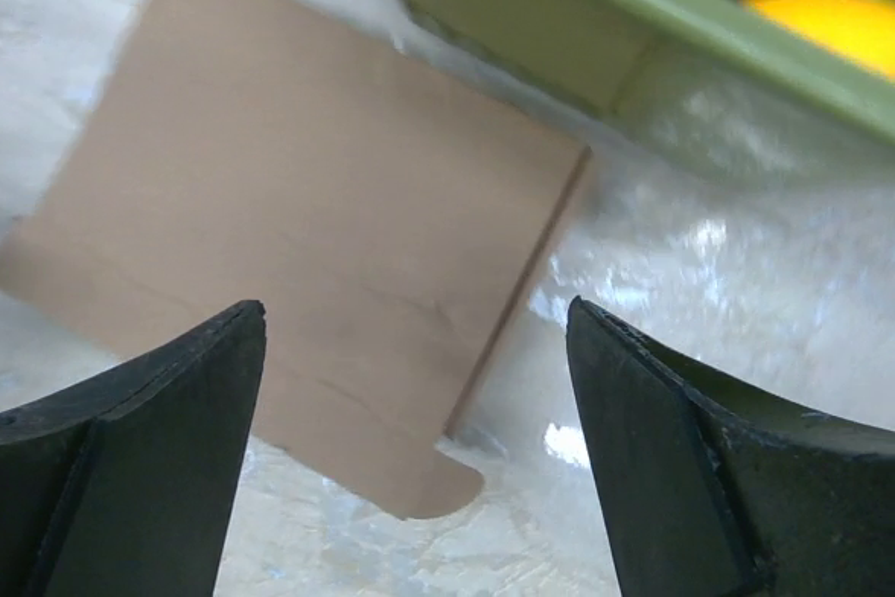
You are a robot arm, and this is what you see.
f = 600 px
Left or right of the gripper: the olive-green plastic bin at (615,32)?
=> right
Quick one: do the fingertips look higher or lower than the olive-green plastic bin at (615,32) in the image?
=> lower
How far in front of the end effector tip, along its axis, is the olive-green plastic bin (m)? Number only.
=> 0.037
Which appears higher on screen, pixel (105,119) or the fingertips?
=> pixel (105,119)
